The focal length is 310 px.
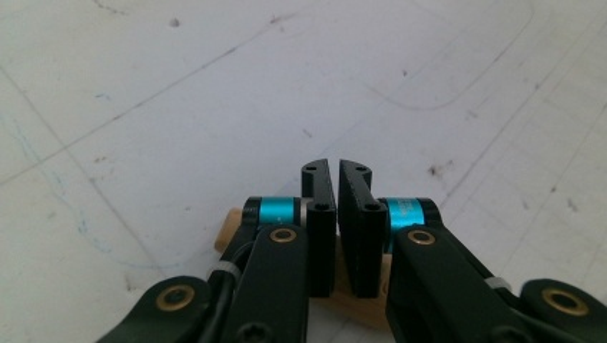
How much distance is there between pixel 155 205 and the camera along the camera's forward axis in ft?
0.39

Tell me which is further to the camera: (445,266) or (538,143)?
(538,143)

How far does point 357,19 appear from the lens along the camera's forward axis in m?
0.18

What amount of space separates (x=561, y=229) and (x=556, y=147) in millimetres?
42

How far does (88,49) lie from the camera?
156 mm

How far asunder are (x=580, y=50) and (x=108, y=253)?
0.856 feet

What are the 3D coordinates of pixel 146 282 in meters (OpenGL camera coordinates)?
(-0.054, -0.038, -0.105)

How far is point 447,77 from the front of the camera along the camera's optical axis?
162mm

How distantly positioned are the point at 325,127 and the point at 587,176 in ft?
0.39

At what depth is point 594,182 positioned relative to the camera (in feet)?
0.45

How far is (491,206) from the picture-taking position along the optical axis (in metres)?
0.13

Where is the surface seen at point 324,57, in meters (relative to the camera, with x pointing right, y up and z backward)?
(0.011, 0.060, -0.163)

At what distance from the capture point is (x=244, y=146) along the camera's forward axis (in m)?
0.13

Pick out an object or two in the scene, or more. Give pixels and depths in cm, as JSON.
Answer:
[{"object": "pale wooden handle", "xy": [352, 307], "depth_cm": 8.7}]

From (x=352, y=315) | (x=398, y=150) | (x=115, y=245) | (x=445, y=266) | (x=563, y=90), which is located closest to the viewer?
(x=445, y=266)

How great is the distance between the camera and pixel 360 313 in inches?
3.43

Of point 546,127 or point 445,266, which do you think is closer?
point 445,266
